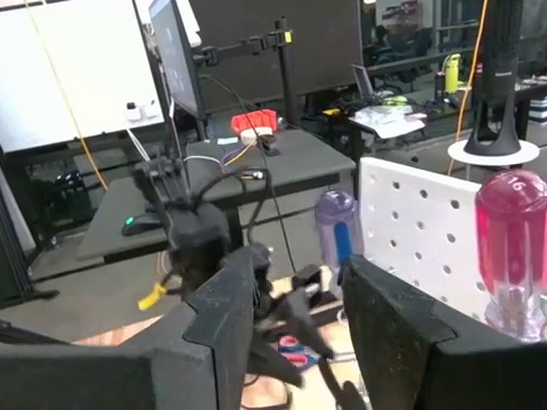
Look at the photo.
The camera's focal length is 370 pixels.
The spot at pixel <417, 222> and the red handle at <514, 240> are 0.14 metres apart.
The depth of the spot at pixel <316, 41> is 3.18 metres.
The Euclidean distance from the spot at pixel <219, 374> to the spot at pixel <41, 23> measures 3.06 metres.
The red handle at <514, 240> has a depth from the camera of 0.13 metres.
